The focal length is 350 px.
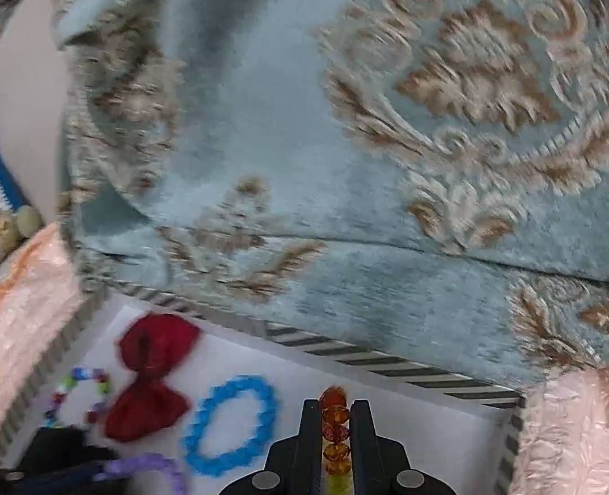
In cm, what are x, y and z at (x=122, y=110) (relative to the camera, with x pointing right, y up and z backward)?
(-18.7, 15.1, -31.1)

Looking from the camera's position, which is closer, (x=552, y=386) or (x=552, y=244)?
(x=552, y=386)

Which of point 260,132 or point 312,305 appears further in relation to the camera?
point 260,132

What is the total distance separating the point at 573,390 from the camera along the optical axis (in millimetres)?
141

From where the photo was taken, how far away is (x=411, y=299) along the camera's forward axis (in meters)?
0.22

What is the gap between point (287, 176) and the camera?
10.33 inches

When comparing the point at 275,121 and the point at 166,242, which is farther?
the point at 166,242

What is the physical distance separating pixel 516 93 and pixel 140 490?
1.098 ft

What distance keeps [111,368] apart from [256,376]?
13.2cm

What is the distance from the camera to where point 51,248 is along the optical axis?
1.389 feet

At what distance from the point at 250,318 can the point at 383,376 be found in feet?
0.28

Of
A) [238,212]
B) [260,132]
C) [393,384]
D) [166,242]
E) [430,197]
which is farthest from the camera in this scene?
[166,242]

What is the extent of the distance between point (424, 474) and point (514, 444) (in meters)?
0.09

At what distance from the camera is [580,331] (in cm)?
15.4

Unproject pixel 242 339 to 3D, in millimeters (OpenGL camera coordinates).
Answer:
(-41, -60, -223)

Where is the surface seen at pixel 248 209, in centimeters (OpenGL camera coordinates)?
(-4.6, 3.2, -28.6)

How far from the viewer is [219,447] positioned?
176 millimetres

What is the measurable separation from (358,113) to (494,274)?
14.2cm

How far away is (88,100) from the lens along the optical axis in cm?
28.4

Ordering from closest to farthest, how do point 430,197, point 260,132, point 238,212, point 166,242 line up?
1. point 430,197
2. point 260,132
3. point 238,212
4. point 166,242

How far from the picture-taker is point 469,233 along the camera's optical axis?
0.21 meters

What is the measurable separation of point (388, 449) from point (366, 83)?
0.21 metres

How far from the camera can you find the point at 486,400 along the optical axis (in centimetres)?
14.7
